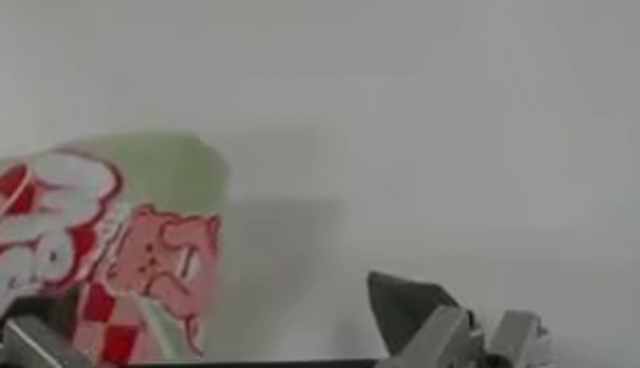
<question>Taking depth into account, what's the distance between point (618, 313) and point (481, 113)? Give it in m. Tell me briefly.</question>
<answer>~0.100 meters</answer>
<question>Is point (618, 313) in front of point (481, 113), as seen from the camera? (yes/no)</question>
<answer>yes</answer>
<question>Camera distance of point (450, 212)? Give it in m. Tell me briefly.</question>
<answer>Roughly 0.272 meters.</answer>
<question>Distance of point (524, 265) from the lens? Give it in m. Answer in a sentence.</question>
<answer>It's 0.247 meters away.</answer>
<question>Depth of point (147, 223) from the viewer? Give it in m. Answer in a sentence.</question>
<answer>Its depth is about 0.256 meters.</answer>
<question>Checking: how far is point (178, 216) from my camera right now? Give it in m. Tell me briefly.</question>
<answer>Around 0.257 meters.</answer>
